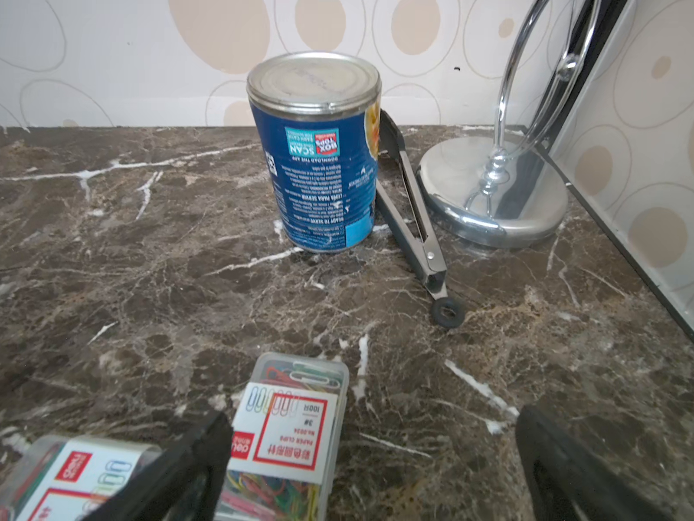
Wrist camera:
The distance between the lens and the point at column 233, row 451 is 14 centimeters.
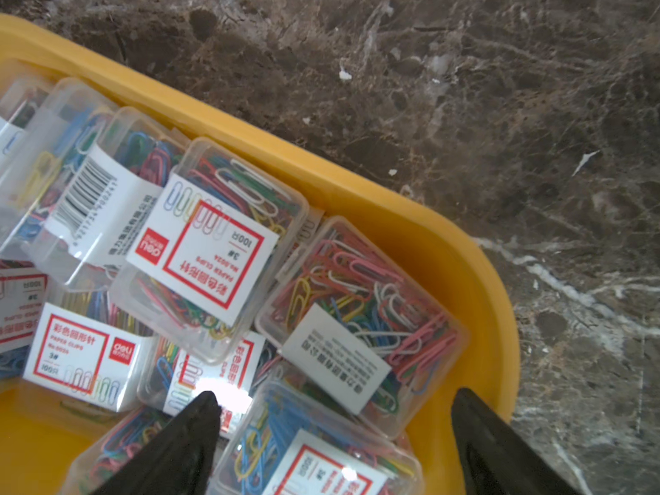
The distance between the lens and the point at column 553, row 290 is 15 centimeters.
